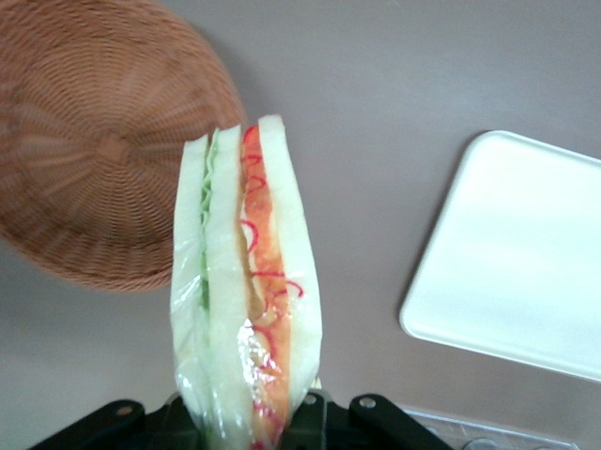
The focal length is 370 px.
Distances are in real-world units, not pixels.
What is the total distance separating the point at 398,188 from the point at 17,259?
46.6 centimetres

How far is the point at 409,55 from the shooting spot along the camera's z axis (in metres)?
0.374

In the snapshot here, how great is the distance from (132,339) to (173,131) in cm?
28.1

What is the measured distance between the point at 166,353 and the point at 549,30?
0.579 meters

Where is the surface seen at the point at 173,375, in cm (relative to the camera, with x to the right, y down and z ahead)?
(-17.7, 19.9, 49.4)

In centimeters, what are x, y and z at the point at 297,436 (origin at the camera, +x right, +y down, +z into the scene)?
(-0.1, 5.0, 8.8)

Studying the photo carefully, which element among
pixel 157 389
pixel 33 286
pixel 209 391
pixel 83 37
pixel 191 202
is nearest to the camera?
pixel 209 391

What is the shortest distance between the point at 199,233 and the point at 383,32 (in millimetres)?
343

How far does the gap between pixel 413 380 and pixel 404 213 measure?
0.787 ft

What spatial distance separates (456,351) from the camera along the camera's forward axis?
1.585 feet

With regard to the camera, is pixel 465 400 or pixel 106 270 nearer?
pixel 106 270

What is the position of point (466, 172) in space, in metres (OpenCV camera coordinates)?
(0.183, -0.065, 0.407)

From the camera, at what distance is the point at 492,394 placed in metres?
0.505

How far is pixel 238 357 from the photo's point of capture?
9.7cm

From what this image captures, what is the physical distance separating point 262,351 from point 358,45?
358 millimetres

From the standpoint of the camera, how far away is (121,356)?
486 mm

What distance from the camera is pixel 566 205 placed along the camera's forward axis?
420 mm

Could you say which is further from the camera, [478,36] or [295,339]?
[478,36]

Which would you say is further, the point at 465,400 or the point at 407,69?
the point at 465,400

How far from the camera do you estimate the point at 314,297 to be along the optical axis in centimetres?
10.9

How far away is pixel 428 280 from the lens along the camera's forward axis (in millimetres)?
448

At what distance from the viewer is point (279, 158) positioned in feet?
0.420

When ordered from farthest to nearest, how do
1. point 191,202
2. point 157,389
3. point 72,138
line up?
point 157,389 > point 72,138 > point 191,202
